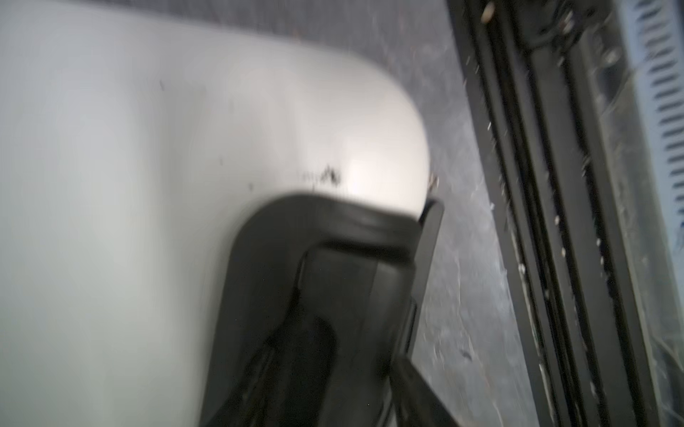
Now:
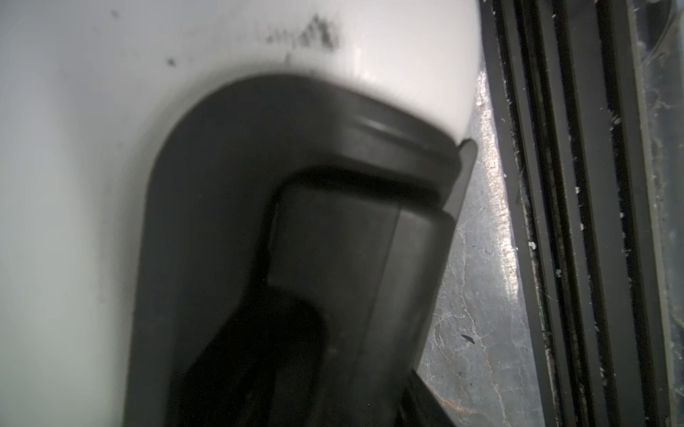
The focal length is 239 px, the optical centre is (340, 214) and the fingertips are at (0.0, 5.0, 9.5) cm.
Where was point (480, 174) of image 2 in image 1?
[470, 206]
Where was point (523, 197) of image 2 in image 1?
[510, 225]
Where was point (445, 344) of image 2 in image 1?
[444, 360]
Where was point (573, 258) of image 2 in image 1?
[557, 280]
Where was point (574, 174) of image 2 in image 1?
[554, 206]
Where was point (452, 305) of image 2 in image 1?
[450, 323]
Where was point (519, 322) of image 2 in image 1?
[512, 340]
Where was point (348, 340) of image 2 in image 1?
[348, 342]
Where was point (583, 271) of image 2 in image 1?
[568, 292]
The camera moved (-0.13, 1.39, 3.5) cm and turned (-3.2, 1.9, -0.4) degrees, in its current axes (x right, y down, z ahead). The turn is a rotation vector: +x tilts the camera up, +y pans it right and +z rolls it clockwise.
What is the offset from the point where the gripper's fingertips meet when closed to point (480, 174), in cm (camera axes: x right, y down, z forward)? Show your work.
Same point in image 1: (470, 206)
Lens distortion: small
Corrected for the turn = (470, 206) rotated by (3.2, -1.9, 0.4) degrees = (460, 194)
Shift in x = 460 - 480 = -20 px
Pixels from centre = 460 - 340 = 120 px
Depth = (focal length * move right - pixels from centre * move ahead) / shift = (239 * (-0.13) - 120 * 3.5) / (-20) = (-31.07 - 420) / (-20) = -451.07 / (-20) = 22.6 cm
Right of the camera: about 13.2 cm
Down from the camera: about -3.6 cm
Offset = (right, down, depth) - fingertips = (13.2, -3.6, 22.6) - (0.0, 5.0, 9.5) = (13.2, -8.6, 13.1) cm
Between the fingers? no
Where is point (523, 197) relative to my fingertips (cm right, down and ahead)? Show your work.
Same point in image 1: (510, 225)
Lens distortion: small
Corrected for the turn = (510, 225) rotated by (3.2, -1.9, 0.4) degrees = (498, 213)
Shift in x = 498 - 523 = -25 px
Pixels from centre = 498 - 340 = 158 px
Depth = (focal length * move right - pixels from centre * move ahead) / shift = (239 * (-0.13) - 158 * 3.5) / (-25) = (-31.07 - 553) / (-25) = -584.07 / (-25) = 23.4 cm
Right of the camera = (x - centre x) * depth / focal length = (523 - 340) * 23.4 / 239 = 17.9 cm
Down from the camera = (y - centre y) * depth / focal length = (197 - 214) * 23.4 / 239 = -1.7 cm
Offset = (right, down, depth) - fingertips = (17.9, -1.7, 23.4) - (0.0, 5.0, 9.5) = (17.9, -6.7, 13.9) cm
Between the fingers? no
